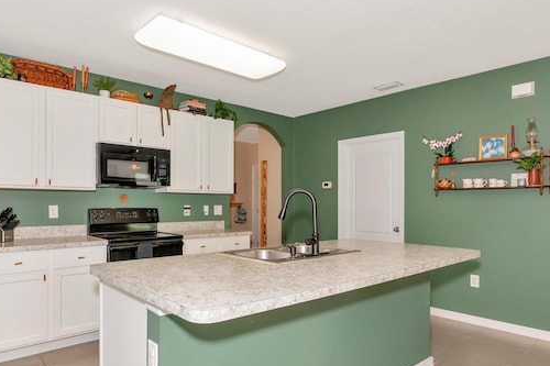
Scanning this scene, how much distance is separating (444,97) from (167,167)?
10.0 feet

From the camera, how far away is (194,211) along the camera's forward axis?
4.46m

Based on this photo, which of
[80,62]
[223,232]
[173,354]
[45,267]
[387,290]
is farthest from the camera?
[223,232]

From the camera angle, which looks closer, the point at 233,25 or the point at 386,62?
the point at 233,25

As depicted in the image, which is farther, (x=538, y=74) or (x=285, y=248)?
(x=538, y=74)

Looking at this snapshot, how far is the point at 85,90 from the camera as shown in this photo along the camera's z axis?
352cm

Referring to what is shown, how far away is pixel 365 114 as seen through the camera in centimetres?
482

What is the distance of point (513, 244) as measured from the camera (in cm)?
359

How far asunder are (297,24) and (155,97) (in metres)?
2.09

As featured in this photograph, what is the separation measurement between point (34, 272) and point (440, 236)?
3890 millimetres

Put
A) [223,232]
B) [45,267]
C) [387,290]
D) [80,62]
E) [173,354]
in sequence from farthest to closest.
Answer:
[223,232] → [80,62] → [45,267] → [387,290] → [173,354]

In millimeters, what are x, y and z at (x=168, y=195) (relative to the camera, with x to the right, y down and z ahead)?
(-1245, 145, 4204)

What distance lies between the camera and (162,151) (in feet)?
12.5

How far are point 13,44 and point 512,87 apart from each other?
4.44 m

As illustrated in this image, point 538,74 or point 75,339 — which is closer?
point 75,339

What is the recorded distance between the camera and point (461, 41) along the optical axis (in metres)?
3.11

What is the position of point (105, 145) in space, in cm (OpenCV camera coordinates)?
(-159, -35, 335)

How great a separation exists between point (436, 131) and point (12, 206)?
427 cm

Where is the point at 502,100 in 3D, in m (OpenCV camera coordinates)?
(2.16, -0.78, 3.71)

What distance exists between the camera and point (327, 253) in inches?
89.7

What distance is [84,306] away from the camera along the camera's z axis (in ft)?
9.71

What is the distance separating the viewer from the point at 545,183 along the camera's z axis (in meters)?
3.39

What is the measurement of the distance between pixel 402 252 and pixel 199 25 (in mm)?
2124
